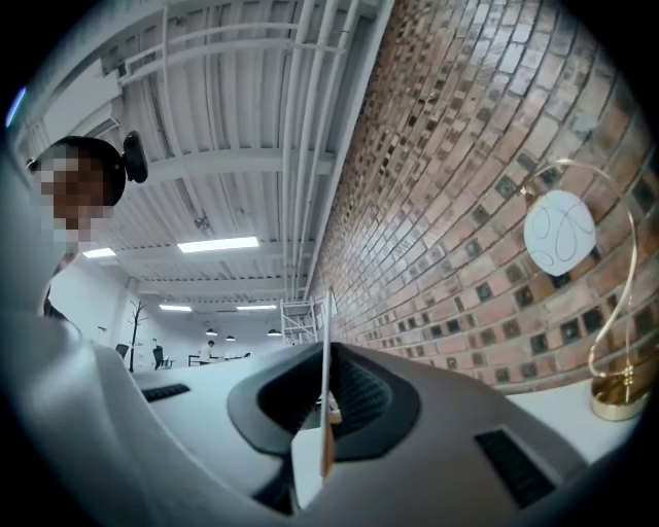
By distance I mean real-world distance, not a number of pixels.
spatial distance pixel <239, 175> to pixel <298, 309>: 2.7 meters
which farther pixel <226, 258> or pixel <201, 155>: pixel <226, 258>
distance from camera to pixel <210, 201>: 1.8 meters
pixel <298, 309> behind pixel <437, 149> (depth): 2.9 meters
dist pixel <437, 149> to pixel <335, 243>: 1.2 meters
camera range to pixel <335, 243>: 1.6 meters
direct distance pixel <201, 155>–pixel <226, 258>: 1.8 meters
